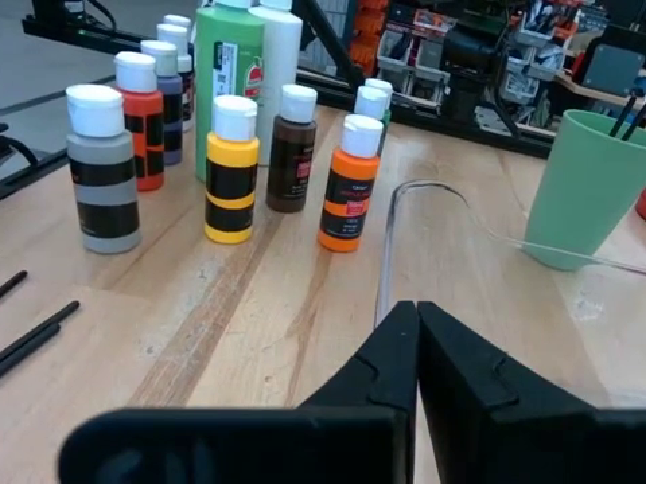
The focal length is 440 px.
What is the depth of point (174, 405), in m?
0.202
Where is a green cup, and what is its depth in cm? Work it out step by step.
Pixel: (603, 167)
Opposite edges: (545, 171), (633, 201)
Size in pixels = √((633 - 545)² + (201 - 171)²) = 93 px
Real size ≈ 7.1 cm
Depth = focal length · real size / size in pixels = 440 · 7.1 / 93 = 33.6 cm
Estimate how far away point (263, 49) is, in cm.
33.8
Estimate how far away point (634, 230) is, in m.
0.501
